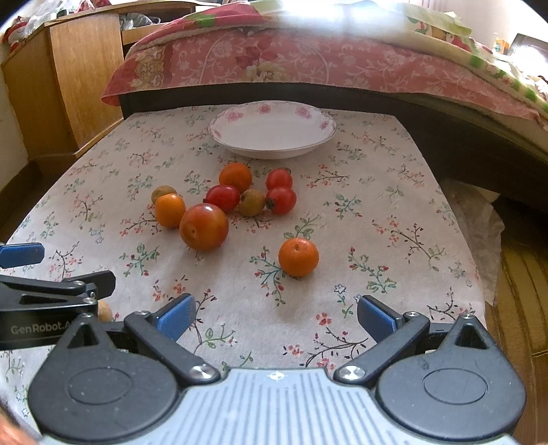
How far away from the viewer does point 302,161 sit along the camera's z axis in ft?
1.06

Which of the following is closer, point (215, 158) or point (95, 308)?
point (95, 308)

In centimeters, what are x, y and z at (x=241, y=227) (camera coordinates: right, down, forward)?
(-3.4, -1.0, 24.6)

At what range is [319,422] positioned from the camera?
1.59 inches

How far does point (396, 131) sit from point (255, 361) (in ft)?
1.40

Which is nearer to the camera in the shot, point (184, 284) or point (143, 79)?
point (184, 284)

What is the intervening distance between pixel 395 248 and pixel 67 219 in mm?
388

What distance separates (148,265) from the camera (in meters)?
0.21

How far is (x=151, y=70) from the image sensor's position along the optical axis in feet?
1.35

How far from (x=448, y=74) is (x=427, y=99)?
7.8cm

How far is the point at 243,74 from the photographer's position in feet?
1.35

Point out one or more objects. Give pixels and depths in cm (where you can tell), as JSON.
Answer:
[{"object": "large red-orange fruit", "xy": [204, 226], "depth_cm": 20.2}, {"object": "white plate", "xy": [240, 113], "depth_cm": 38.2}, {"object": "lone orange fruit", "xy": [298, 257], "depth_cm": 19.7}, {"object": "bed", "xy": [308, 58], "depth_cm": 38.2}, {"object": "wooden cabinet", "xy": [82, 68]}, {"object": "brownish fruit", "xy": [163, 193], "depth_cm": 24.9}]

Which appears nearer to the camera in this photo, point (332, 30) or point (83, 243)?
point (83, 243)

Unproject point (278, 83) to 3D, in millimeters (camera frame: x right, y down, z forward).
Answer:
(4, -289, 416)

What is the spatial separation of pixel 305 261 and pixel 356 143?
24.8 centimetres

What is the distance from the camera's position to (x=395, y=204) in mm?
267

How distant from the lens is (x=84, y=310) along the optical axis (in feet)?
0.27

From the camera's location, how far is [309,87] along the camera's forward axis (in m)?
0.41
